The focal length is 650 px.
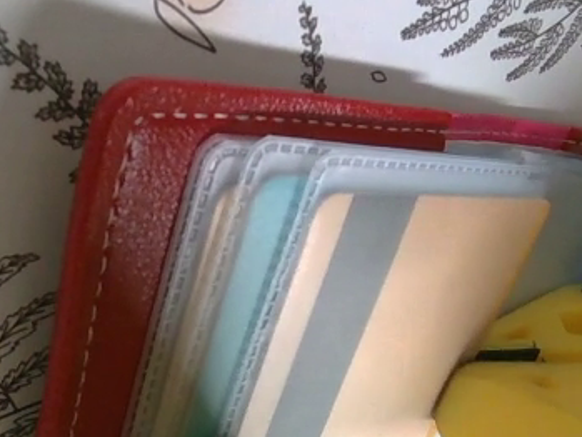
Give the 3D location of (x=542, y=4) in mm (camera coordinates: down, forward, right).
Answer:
(-35, 115, 41)

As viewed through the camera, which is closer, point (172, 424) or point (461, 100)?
point (172, 424)

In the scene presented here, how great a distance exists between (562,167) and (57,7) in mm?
95

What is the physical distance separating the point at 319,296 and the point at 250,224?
0.056ft

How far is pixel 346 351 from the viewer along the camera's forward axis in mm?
99

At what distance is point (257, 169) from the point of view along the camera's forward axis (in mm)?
76

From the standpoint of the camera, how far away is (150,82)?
0.228 feet

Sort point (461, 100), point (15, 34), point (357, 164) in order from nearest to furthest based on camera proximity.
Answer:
point (15, 34), point (357, 164), point (461, 100)

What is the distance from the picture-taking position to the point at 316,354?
95 mm

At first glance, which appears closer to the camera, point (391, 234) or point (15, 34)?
point (15, 34)

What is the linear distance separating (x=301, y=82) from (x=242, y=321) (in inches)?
1.27

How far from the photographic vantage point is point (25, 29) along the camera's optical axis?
0.203 feet

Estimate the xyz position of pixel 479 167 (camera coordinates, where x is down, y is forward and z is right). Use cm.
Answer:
(-0.8, 10.3, 2.8)

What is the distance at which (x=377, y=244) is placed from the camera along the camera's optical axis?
93 millimetres

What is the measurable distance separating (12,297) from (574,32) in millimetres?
106

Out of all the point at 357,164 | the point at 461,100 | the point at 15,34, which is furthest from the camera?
the point at 461,100

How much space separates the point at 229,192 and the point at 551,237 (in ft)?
0.272

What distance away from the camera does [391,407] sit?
11.6cm

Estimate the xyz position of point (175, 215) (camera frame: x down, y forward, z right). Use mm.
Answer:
(0, 75, -13)

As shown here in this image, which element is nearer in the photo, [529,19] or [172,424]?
[172,424]

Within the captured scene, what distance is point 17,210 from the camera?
0.224 ft

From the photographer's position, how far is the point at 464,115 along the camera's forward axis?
4.32 inches

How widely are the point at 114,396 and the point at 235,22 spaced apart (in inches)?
1.90
